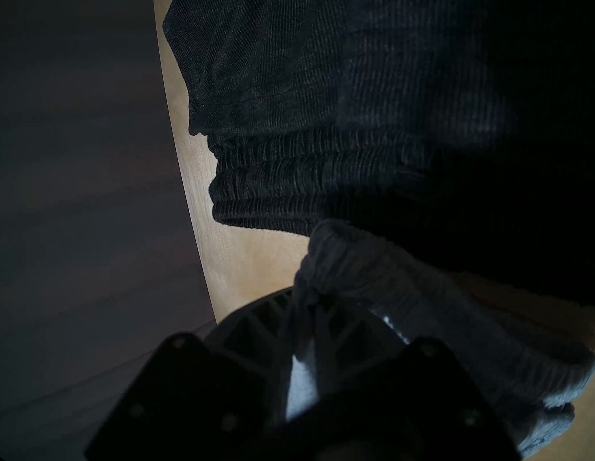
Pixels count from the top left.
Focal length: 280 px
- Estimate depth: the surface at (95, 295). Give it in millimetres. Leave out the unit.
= 692
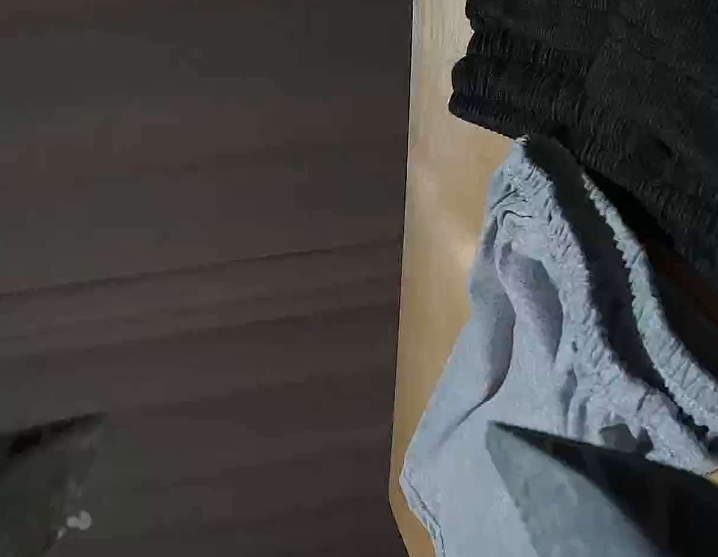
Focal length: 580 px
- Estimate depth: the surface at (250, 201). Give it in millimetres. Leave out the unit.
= 1016
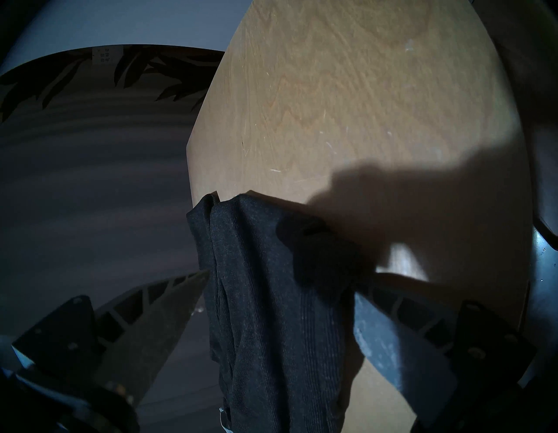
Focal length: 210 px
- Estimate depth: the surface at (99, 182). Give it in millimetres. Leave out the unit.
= 836
